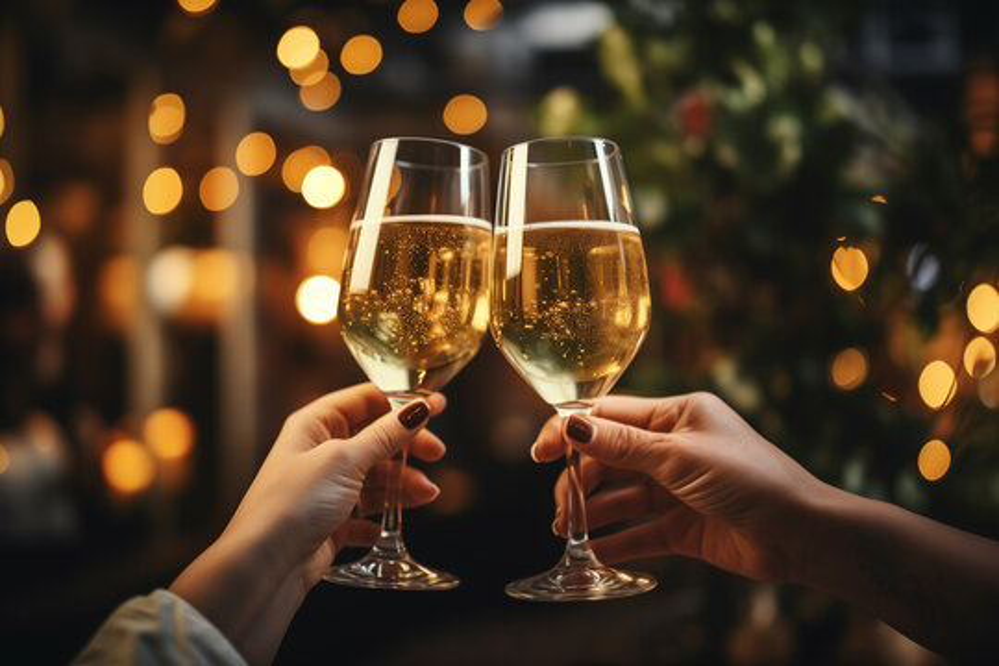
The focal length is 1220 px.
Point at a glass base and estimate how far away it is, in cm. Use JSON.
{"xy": [581, 583], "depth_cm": 56.5}
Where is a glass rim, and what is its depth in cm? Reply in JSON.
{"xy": [565, 141], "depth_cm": 58.3}
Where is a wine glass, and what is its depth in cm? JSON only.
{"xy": [568, 311], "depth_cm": 56.4}
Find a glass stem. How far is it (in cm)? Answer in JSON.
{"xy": [576, 504], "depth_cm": 58.6}
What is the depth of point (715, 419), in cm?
58.8
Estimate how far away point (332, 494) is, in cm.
56.4
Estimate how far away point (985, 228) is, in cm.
64.1
